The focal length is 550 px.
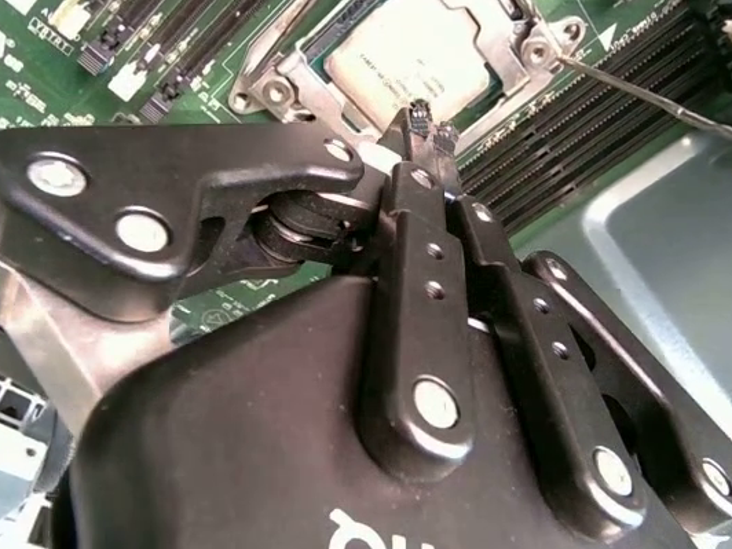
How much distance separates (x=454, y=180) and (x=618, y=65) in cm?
8.2

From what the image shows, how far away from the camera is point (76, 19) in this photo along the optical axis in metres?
0.143

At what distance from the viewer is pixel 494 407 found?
8.4cm

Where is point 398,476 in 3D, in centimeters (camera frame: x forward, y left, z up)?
(6.6, -0.4, -2.4)

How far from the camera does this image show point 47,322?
6.9cm

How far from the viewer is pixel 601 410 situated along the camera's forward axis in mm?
84

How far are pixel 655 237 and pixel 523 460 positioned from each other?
142 millimetres

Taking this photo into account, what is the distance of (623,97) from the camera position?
0.607 feet

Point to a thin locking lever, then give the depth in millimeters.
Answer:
[654, 98], 139 millimeters

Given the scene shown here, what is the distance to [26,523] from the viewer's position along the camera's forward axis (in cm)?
20.4

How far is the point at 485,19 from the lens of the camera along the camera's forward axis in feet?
0.528

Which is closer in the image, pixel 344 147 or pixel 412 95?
pixel 344 147

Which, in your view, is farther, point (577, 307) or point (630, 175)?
point (630, 175)

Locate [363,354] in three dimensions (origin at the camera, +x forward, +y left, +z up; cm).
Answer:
(8.0, 0.0, -1.2)

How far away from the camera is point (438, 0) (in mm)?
157

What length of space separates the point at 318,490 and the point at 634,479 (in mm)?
45

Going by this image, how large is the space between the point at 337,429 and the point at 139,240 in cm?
3.5

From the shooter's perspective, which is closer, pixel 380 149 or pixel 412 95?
pixel 380 149
